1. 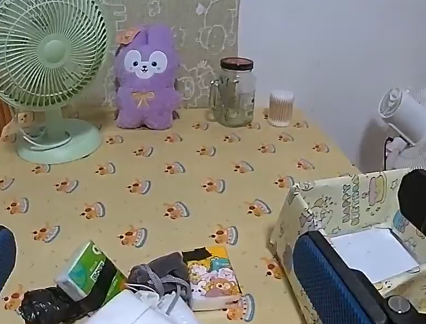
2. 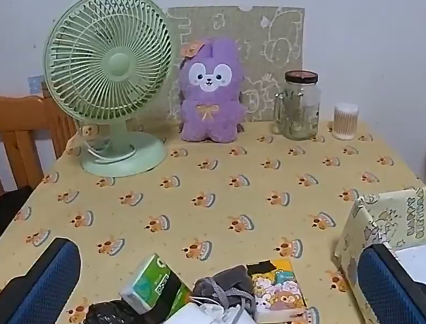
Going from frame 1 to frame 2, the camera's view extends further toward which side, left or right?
Left
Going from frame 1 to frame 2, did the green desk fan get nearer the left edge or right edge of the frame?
Right edge
